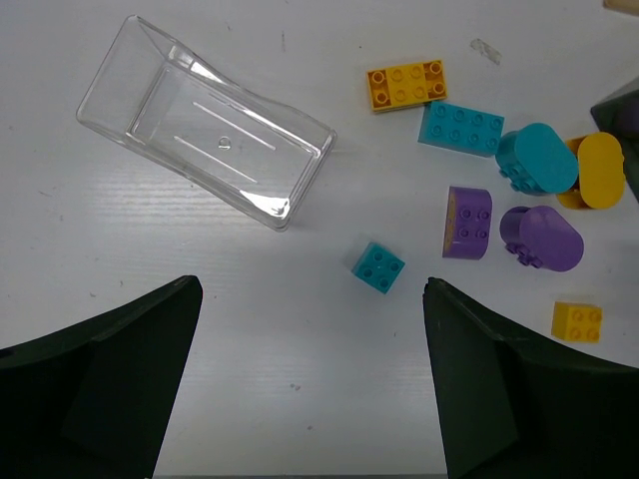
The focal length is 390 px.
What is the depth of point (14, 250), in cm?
32.0
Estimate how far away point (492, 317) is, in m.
0.099
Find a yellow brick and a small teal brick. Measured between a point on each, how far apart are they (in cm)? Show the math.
Yellow brick: pixel (406, 84), depth ≈ 31.5 cm
Small teal brick: pixel (378, 265), depth ≈ 32.3 cm
Offset in the image plane ≈ 14.8 cm
Depth offset = 32.3 - 31.5 = 0.8 cm
Straight-line distance = √(offset in the image plane² + depth offset²) = √(14.8² + 0.8²) = 14.8 cm
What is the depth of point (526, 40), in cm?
33.7
